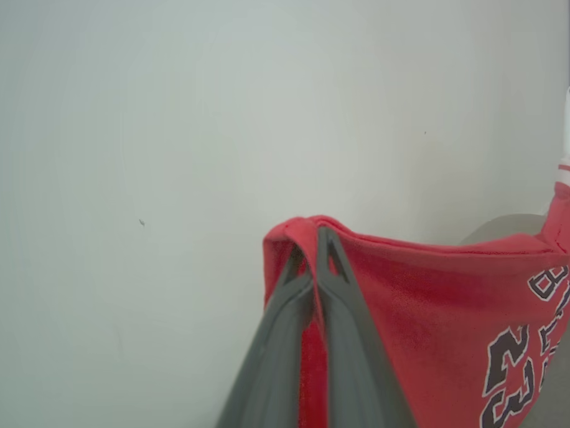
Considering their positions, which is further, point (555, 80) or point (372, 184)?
point (555, 80)

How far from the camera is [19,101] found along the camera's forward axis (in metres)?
0.340

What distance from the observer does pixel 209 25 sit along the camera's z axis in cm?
42.1

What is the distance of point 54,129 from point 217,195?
196 mm

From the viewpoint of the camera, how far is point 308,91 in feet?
1.646

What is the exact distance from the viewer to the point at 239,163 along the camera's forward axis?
0.456 metres

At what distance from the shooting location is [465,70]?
0.706m

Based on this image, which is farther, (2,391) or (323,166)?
(323,166)

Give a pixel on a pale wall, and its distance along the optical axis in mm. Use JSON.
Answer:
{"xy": [100, 147], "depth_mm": 376}

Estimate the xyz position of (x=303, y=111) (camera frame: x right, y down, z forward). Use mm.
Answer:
(32, -167, 500)

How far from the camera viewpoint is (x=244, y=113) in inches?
17.86

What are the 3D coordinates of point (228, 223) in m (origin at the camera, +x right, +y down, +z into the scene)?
(-0.082, 0.015, 0.454)

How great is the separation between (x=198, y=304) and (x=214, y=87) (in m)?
0.307

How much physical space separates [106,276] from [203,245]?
0.122 meters

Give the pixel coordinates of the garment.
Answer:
(430, 303)

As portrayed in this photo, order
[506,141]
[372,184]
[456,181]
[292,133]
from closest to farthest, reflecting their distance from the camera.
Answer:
[292,133] < [372,184] < [456,181] < [506,141]

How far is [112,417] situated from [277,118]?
47.8cm

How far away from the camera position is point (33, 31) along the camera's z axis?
0.339 m

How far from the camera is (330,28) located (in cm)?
51.1
